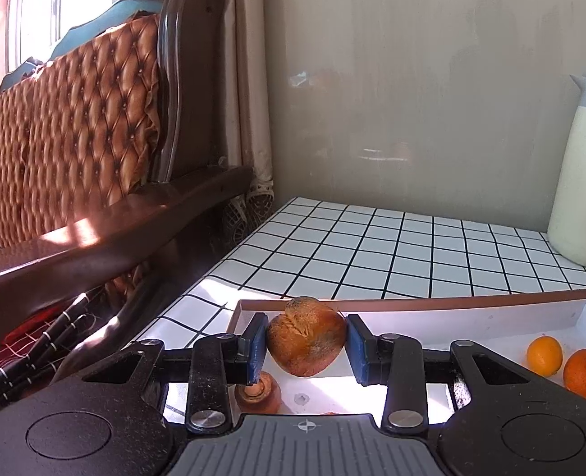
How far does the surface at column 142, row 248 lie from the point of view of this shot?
34.9 cm
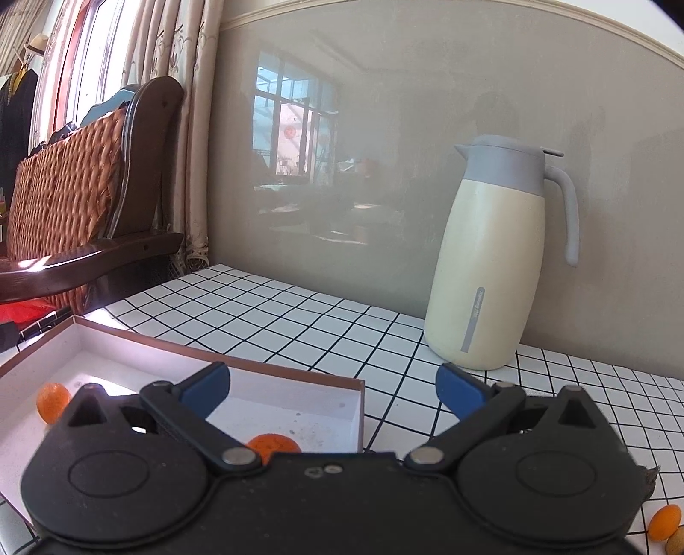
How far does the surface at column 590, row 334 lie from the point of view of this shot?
38.7 cm
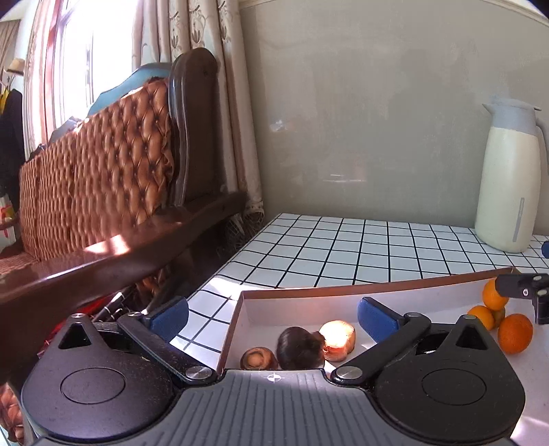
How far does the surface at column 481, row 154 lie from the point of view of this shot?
38.9 cm
